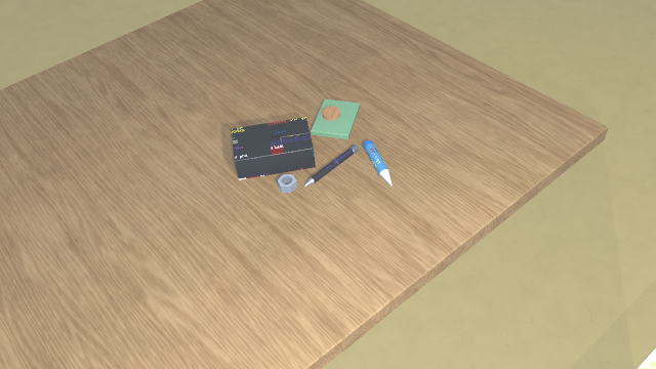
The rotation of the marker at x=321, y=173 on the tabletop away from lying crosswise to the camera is 45°.
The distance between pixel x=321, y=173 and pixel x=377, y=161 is 0.088 m.
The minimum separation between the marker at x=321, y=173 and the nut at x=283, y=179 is 0.012 m.
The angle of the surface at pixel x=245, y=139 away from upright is 90°.
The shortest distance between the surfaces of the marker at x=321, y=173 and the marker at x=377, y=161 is 0.008 m.
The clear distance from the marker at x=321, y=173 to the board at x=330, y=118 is 0.024 m.
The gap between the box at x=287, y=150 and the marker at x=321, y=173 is 0.015 m.
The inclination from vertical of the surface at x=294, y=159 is 0°.
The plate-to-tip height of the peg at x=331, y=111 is 0.007 m.
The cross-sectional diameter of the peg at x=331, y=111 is 0.031 m.
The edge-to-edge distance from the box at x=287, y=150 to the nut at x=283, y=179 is 0.017 m.
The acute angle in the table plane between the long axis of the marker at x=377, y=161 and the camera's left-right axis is 72°.
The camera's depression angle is 46°.
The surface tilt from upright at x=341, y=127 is 90°.
